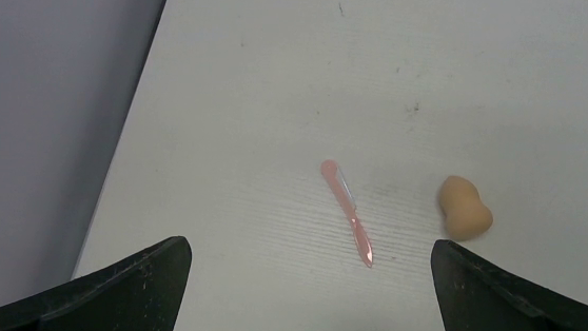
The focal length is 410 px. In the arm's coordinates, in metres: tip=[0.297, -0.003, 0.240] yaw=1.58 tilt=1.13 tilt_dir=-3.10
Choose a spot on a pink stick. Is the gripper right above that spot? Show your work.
Pink stick: at (348, 213)
Spot straight below the gripper: (337, 279)
Error right in the image ~ 0.011 m
Error up in the image ~ 0.059 m
Image right, in the arm's axes = (cos(yaw), sin(yaw)) = (cos(1.58), sin(1.58)) = (-0.009, 1.000)
Image up, in the arm's axes = (-sin(yaw), cos(yaw)) = (-1.000, -0.009)
Move = error right * image right + error up * image up = 0.011 * (-0.009, 1.000) + 0.059 * (-1.000, -0.009) = (-0.059, 0.010) m
New position = tip + move = (0.297, -0.003) + (-0.059, 0.010) = (0.238, 0.007) m
Distance to move = sqrt((-0.059)**2 + 0.010**2) = 0.060 m
Lined up (within 0.02 m)? 0.060 >= 0.02, so no
